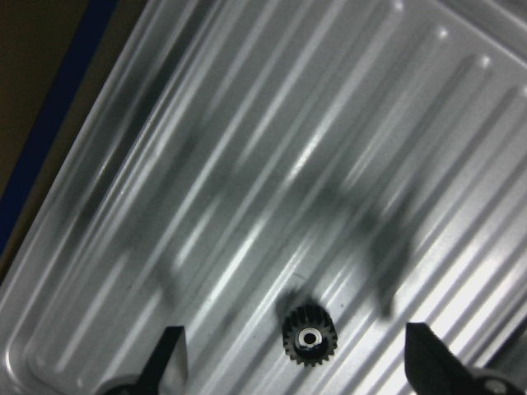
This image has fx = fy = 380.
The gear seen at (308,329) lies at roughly 15 cm from the camera.
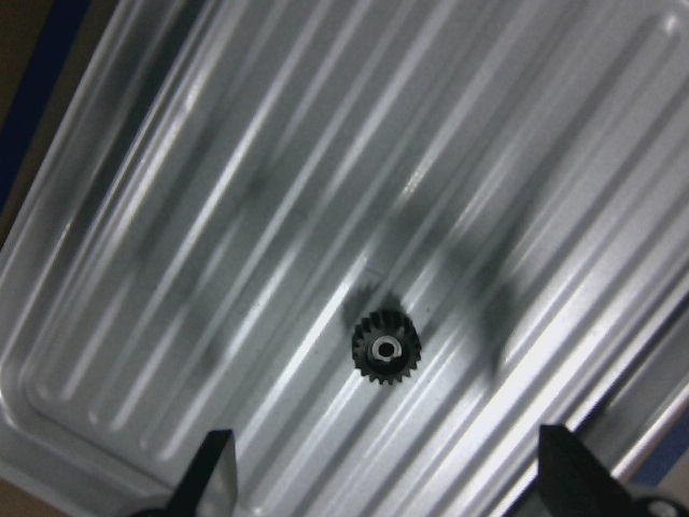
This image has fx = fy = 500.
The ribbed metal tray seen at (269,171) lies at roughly 15 cm from the camera.
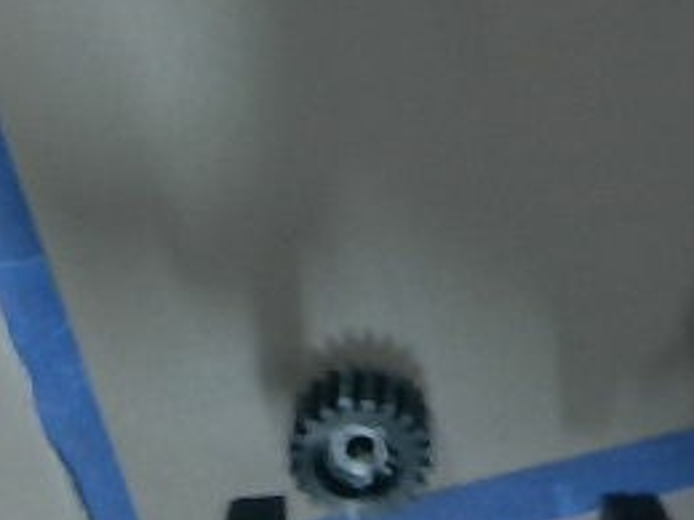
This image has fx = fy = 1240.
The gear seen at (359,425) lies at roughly 19 cm from the camera.
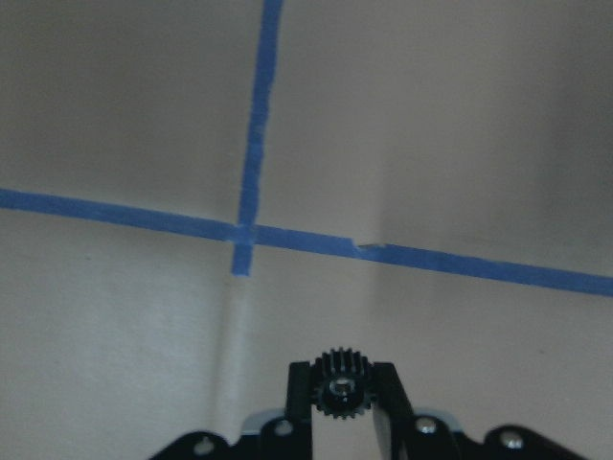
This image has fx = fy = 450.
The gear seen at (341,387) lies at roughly 14 cm from the camera.
